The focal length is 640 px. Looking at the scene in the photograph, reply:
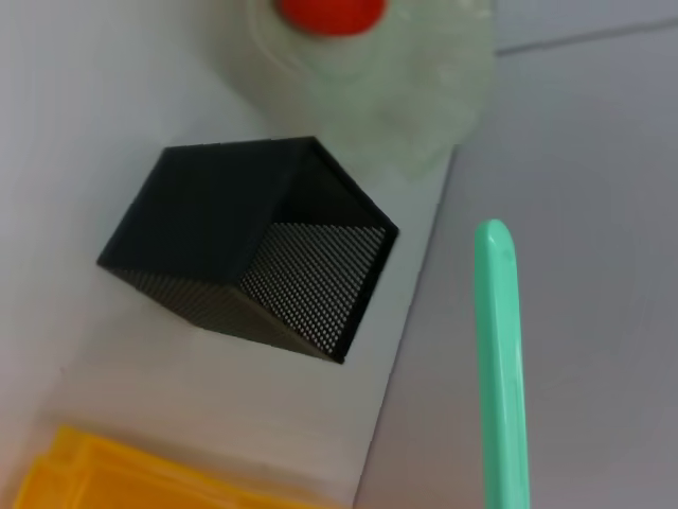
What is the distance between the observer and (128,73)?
316 millimetres

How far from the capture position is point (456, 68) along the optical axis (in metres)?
0.449

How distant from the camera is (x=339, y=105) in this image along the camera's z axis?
0.416m

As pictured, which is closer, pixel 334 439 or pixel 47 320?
pixel 47 320

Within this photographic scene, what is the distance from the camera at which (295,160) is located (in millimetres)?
255

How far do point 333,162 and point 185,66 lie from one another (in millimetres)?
120

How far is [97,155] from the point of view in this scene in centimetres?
30.6

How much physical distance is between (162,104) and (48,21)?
6.3cm

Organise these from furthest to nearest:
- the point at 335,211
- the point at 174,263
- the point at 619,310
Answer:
the point at 619,310 > the point at 335,211 > the point at 174,263

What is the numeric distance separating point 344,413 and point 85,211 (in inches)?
8.91

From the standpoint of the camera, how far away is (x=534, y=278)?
438mm

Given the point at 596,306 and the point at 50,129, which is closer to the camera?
the point at 50,129

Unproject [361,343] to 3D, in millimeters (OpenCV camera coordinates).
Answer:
(11, 62, 453)

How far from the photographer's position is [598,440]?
37.6 cm

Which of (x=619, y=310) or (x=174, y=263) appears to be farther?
(x=619, y=310)

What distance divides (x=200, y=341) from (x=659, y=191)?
0.964 feet

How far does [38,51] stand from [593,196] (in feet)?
1.111

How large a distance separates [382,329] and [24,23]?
296 millimetres

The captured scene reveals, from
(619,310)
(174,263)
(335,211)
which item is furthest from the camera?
(619,310)

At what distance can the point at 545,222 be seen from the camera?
17.64 inches

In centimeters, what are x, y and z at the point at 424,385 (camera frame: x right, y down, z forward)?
(5.6, 9.3, 46.2)

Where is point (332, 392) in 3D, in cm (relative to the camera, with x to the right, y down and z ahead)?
(-1.0, 9.3, 43.4)

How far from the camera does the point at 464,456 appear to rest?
423 mm
